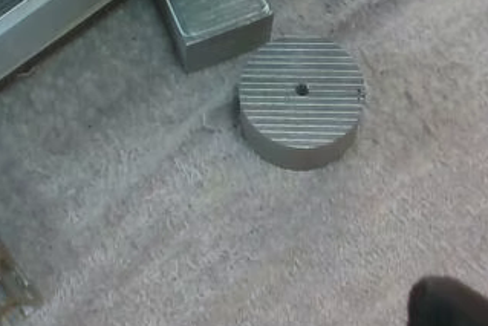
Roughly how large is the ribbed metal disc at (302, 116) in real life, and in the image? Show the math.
True span ~ 5.3 cm
Edge pixels: (302, 39), (302, 169)
Span in the image = 169 - 39 = 130 px
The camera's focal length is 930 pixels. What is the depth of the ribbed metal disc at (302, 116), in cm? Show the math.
Depth = focal length * true span / span in the image = 930 * 5.3 / 130 = 37.9 cm
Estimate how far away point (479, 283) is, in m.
0.359
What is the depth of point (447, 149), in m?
0.383
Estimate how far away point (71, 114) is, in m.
0.412
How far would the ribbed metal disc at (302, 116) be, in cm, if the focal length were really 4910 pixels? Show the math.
Depth = focal length * true span / span in the image = 4910 * 5.3 / 130 = 200.2 cm
